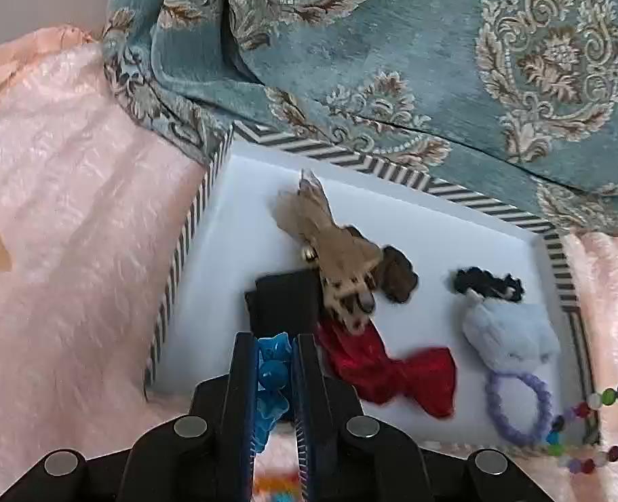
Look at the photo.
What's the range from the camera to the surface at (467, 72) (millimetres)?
I'd estimate 384 millimetres.
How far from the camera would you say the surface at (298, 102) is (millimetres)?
394 millimetres or so.
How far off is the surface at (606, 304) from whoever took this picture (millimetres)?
Estimated at 380 millimetres.
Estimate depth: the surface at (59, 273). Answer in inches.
Depth: 9.3 inches.
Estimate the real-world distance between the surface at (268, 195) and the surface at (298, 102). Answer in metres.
Best guess: 0.120 metres.
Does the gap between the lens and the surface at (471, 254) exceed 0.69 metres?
No.
